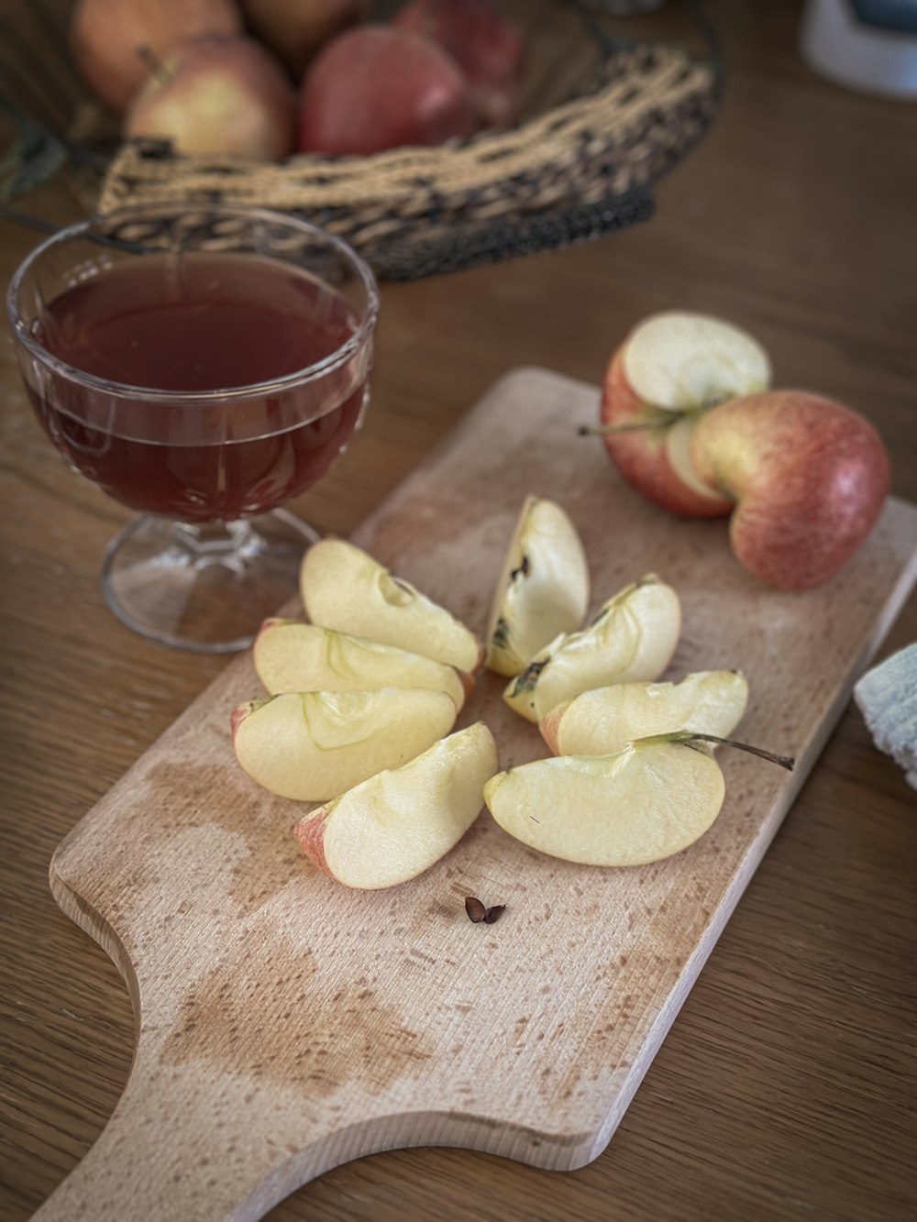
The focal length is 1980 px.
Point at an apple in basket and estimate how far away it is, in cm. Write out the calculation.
Pixel: (381, 94)
Opposite edges: (301, 102), (469, 87)
Size in the image = sqrt((469 - 301)^2 + (102 - 87)^2) = 169 px
Actual size ≈ 6.4 cm
Depth = focal length * actual size / size in the image = 1980 * 6.4 / 169 = 75.0 cm
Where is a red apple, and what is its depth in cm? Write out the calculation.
Pixel: (674, 402)
Opposite edges: (649, 498), (701, 314)
Size in the image = sqrt((701 - 649)^2 + (498 - 314)^2) = 191 px
Actual size ≈ 6.3 cm
Depth = focal length * actual size / size in the image = 1980 * 6.3 / 191 = 65.3 cm
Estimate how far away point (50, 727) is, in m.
0.594
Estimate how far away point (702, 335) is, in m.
0.660
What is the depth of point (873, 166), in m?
0.908
